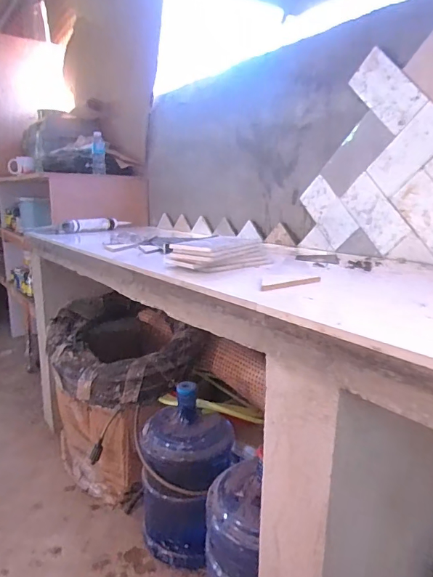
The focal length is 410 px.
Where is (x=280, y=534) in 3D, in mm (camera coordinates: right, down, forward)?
(98, 374, 619)

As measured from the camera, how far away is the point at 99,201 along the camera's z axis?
1853mm

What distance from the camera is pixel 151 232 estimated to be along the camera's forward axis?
6.125 ft

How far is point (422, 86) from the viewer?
35.15 inches

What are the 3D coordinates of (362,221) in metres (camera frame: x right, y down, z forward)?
(0.372, -0.172, 1.040)

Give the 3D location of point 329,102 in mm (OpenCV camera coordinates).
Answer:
(308, -505, 1108)

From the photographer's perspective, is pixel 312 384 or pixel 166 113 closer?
pixel 312 384

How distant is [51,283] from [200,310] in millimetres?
1154

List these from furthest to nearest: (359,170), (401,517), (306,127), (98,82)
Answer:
(98,82), (306,127), (359,170), (401,517)

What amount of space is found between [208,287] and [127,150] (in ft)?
5.314

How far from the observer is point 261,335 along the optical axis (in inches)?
23.28

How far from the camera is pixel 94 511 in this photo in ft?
4.374

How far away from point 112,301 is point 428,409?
1.448 metres

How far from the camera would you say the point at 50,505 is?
138.9 centimetres

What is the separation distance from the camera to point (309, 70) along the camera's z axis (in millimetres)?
1137

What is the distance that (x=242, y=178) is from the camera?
1.417 m

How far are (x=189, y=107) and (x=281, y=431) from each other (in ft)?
4.570

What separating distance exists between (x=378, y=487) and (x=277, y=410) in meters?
0.192

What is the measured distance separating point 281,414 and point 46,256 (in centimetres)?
105.4

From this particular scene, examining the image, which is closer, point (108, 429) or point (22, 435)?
point (108, 429)

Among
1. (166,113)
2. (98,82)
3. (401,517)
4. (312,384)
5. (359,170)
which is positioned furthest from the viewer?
(98,82)

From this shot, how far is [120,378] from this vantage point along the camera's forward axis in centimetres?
118.0

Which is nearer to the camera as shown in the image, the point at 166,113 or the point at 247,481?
the point at 247,481
